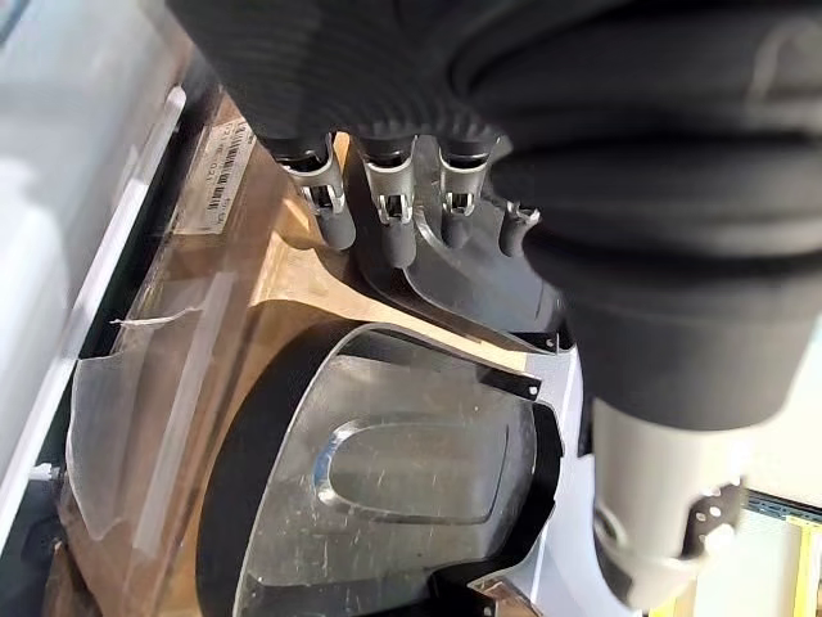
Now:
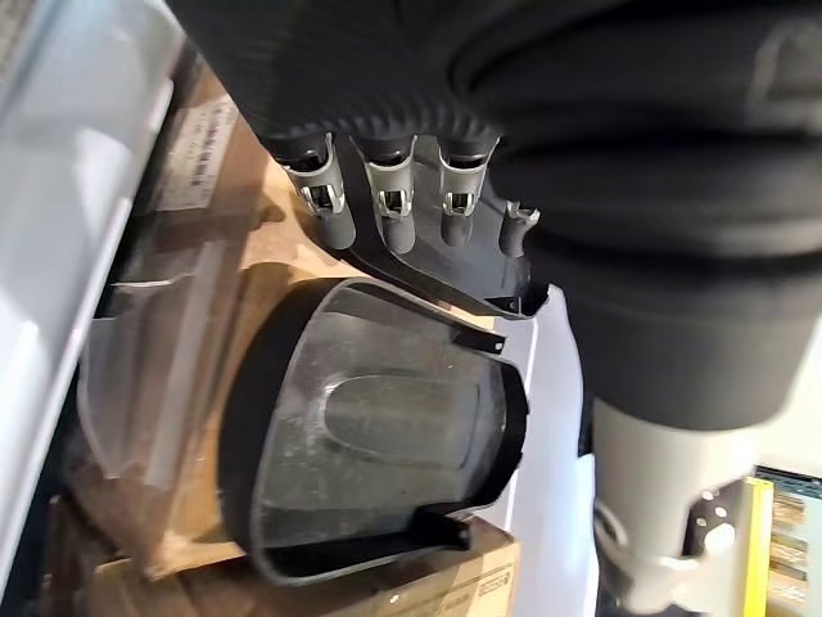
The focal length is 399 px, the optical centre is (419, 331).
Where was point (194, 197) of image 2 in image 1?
[210, 221]
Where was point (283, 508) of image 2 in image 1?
[278, 585]
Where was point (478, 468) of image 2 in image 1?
[504, 519]
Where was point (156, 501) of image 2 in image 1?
[141, 570]
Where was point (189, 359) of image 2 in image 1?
[188, 405]
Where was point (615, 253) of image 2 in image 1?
on the gripper
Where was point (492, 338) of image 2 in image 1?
[526, 381]
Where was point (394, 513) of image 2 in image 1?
[409, 581]
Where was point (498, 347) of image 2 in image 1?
[533, 392]
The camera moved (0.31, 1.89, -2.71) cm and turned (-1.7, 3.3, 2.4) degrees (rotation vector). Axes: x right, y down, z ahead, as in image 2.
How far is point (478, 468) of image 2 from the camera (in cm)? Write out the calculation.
Match in image 1: (504, 519)
Lens distortion: small
With the camera's turn undone = (504, 519) rotated by (1.7, -3.3, -2.4) degrees = (487, 500)
Shift in y = 500 − 468 = 32 px
Pixels from centre = 500 − 331 = 169 px
Depth = (focal length × move down − pixels from centre × move ahead) / shift = (399 × 1.89 − 169 × (-2.71)) / 32 = (754.11 − (-457.99)) / 32 = 1212.1 / 32 = 37.9 cm
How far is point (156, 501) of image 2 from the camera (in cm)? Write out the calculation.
Match in image 1: (141, 570)
Lens distortion: small
With the camera's turn undone = (141, 570) rotated by (1.7, -3.3, -2.4) degrees = (121, 576)
Shift in y = 576 − 501 = 75 px
Pixels from centre = 576 − 331 = 245 px
Depth = (focal length × move down − pixels from centre × move ahead) / shift = (399 × 1.89 − 245 × (-2.71)) / 75 = (754.11 − (-663.95)) / 75 = 1418.06 / 75 = 18.9 cm
